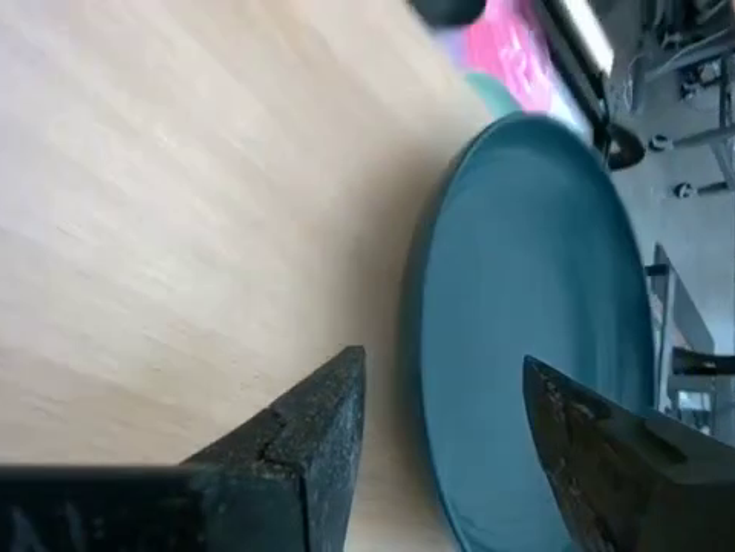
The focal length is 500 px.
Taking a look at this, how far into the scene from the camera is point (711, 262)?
3650mm

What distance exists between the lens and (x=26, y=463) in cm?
10.7

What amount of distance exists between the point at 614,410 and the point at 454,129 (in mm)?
167

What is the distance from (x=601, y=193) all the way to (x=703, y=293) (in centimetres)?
394.8

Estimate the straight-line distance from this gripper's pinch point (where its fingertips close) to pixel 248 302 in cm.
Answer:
6.1

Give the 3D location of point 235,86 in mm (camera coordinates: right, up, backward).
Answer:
(-39, 55, -146)

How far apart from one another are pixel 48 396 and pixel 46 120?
6.1 cm

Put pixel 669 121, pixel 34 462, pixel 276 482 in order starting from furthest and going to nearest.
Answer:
1. pixel 669 121
2. pixel 34 462
3. pixel 276 482

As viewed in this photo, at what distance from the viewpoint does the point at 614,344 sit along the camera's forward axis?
0.26 m

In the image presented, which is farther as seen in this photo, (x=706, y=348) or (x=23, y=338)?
(x=706, y=348)

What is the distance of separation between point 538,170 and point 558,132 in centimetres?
1.9

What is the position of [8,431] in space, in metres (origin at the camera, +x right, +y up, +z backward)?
(-0.073, -0.032, -0.103)

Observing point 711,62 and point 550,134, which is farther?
point 711,62

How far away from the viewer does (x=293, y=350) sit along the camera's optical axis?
0.15 m

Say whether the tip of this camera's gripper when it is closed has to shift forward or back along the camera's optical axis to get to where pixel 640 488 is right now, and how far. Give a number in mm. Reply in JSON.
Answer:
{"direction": "back", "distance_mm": 48}

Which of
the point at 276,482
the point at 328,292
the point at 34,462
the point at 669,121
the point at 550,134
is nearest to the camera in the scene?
the point at 276,482

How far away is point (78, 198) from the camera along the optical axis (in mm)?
116

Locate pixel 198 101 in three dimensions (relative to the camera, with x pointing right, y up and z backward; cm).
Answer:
(-4.6, 4.8, -13.8)

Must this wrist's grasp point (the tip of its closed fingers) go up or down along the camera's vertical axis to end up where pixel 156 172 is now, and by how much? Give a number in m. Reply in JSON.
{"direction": "up", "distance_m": 0.045}

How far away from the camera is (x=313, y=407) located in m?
0.08

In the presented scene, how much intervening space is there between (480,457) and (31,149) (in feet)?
0.59

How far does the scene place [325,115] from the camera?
6.62 inches

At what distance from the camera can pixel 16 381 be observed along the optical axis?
0.10 meters

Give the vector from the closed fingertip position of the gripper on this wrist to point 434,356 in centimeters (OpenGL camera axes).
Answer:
(0.9, -1.1, -7.4)

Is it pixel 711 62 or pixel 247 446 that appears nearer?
pixel 247 446

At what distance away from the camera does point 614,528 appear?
6.7 centimetres
